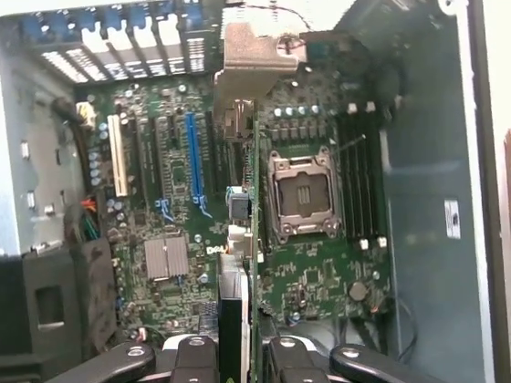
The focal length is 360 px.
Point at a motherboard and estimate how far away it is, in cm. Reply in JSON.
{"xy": [173, 184], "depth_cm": 39.5}
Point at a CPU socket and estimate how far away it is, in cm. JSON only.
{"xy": [303, 196], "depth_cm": 39.7}
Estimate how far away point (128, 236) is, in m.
0.395
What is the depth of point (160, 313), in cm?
39.9
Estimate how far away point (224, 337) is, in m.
0.123
